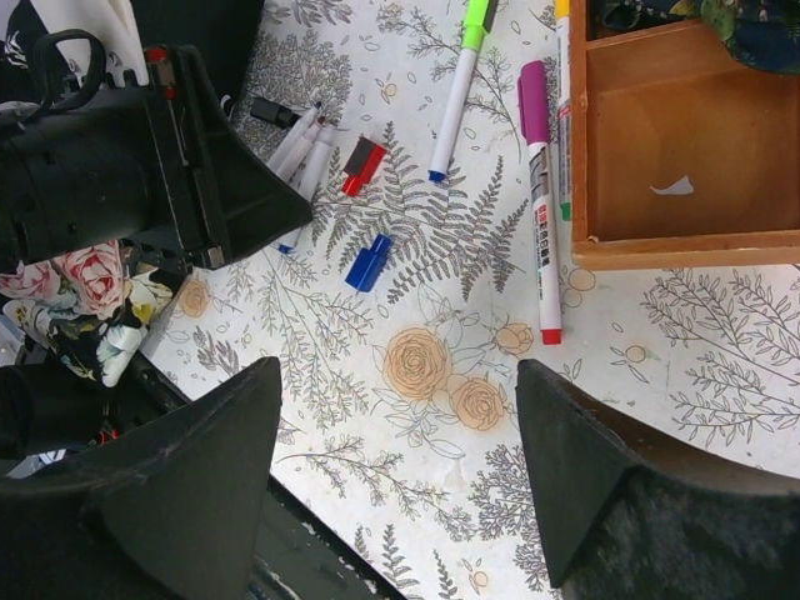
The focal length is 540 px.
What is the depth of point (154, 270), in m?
0.355
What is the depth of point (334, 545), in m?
0.319
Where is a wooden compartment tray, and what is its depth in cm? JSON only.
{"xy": [795, 150], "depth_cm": 22.6}
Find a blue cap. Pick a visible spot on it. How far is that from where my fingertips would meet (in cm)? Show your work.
Where the fingertips would meet: at (397, 369), depth: about 14.9 cm
Blue cap: at (368, 265), depth: about 30.5 cm
Forward = object depth - fingertip depth = 30.5 - 14.9 = 15.6 cm
Right of the fingertips: about -1.8 cm
Down from the fingertips: about -4.0 cm
Distance = sqrt(forward^2 + right^2 + down^2) = sqrt(15.6^2 + (-1.8)^2 + (-4.0)^2) = 16.2 cm
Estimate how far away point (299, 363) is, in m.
0.336
